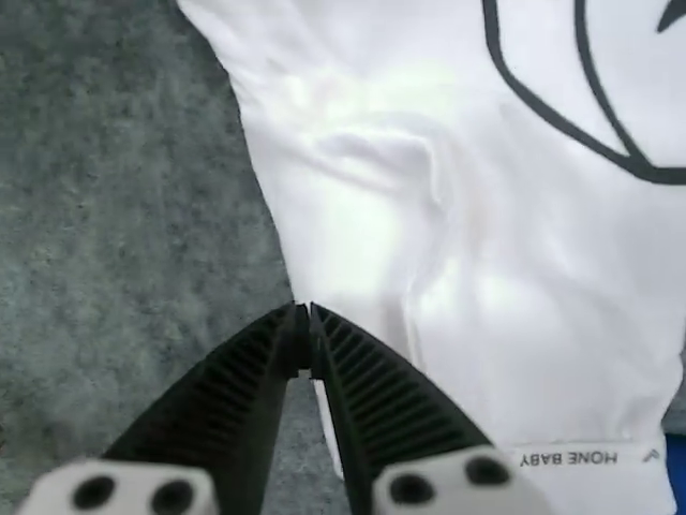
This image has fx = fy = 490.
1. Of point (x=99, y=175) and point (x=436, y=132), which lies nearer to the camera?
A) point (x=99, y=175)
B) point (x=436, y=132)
B
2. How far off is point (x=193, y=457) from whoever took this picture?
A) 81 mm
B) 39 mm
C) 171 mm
A
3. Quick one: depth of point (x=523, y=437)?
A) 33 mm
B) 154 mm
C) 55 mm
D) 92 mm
B
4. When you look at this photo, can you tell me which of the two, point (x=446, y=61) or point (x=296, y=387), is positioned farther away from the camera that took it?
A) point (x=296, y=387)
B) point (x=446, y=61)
A
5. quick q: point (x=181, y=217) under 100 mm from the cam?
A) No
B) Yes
A
